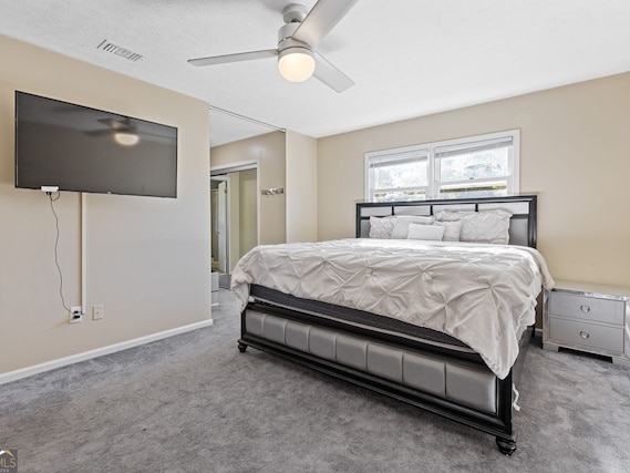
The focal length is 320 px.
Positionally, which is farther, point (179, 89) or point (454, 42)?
point (179, 89)

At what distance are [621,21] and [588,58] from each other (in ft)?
1.71

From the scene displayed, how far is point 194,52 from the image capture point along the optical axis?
2.59 m

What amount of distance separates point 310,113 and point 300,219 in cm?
165

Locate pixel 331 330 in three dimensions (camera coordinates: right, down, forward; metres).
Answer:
(0.11, 0.68, 2.32)

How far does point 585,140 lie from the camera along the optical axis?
327 centimetres

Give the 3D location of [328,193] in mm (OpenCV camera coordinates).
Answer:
(208, -711, 5304)

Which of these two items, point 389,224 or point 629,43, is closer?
point 629,43

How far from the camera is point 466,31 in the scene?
2.41 metres

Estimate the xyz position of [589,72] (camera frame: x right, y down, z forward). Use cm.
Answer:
(254, -152, 309)

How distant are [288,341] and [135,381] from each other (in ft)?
3.85

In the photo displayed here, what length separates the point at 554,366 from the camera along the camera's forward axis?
2740 millimetres

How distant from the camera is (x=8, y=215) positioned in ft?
7.59

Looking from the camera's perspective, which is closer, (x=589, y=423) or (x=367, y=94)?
(x=589, y=423)

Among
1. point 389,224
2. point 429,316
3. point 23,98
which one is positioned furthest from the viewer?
point 389,224

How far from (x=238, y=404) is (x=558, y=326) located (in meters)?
2.87

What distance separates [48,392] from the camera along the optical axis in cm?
216

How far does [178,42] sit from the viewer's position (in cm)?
244

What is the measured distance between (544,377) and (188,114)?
4106 millimetres

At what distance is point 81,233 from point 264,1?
233cm

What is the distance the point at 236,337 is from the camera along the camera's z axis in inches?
131

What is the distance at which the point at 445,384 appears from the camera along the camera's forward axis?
5.90 ft

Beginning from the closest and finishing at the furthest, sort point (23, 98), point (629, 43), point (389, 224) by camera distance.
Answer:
point (23, 98)
point (629, 43)
point (389, 224)
